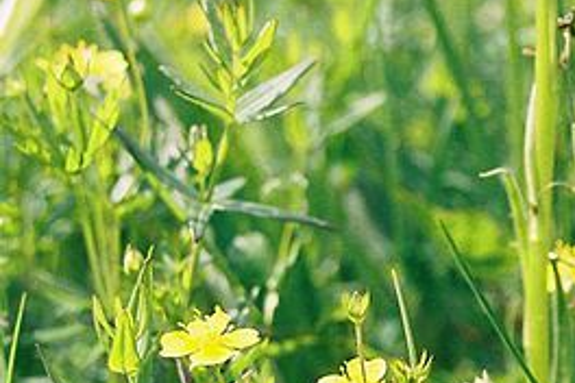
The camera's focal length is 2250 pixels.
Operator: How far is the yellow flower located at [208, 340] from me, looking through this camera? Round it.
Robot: About 25 centimeters.
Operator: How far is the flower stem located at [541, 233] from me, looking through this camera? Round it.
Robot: About 27 centimeters.
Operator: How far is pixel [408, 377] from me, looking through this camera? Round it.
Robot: About 25 centimeters.
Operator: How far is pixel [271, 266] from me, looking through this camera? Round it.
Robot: About 33 centimeters.
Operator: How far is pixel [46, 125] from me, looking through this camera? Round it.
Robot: About 28 centimeters.
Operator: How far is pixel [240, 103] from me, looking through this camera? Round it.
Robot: About 28 centimeters.
